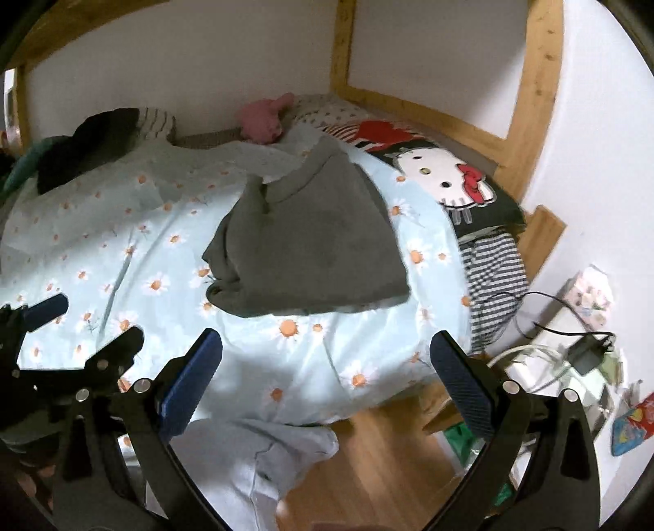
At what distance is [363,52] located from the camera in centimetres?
89.1

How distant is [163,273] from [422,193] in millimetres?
505

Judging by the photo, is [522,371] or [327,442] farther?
[327,442]

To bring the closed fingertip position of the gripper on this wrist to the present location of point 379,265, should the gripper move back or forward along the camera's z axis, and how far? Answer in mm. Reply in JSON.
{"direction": "forward", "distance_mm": 207}

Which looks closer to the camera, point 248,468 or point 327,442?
point 248,468

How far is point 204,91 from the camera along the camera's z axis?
3.071 feet

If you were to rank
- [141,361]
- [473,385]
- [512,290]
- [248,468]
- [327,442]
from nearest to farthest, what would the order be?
[473,385] < [248,468] < [141,361] < [327,442] < [512,290]

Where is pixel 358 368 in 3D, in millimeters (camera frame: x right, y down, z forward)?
(44, 152, 343)

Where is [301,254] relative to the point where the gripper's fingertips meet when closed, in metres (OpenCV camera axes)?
(-0.036, -0.048, 0.209)

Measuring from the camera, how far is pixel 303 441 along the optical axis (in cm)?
32.1

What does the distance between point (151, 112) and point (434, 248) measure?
1.33 m

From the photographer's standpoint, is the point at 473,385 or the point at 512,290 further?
the point at 512,290

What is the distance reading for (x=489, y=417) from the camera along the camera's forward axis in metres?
0.06

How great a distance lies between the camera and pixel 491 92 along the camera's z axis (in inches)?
18.19

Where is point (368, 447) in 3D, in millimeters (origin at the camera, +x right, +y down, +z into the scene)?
(114, 520, 567)

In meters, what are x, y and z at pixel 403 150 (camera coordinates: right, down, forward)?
(0.192, -0.288, 0.578)

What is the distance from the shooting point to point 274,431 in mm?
281

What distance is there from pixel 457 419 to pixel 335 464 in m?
0.34

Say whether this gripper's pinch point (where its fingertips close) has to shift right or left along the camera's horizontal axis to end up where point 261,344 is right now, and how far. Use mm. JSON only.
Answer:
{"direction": "left", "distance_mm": 93}

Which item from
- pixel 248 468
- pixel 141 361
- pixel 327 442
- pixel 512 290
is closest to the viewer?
pixel 248 468

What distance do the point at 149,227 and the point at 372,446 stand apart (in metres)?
0.81

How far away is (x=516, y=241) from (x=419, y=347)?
17.09 inches

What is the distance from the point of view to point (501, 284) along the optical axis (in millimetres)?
474

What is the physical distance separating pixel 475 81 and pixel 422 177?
42.3cm

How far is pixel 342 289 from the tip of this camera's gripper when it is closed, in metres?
0.20

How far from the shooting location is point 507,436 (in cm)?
4.6

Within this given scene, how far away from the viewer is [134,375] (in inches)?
10.34
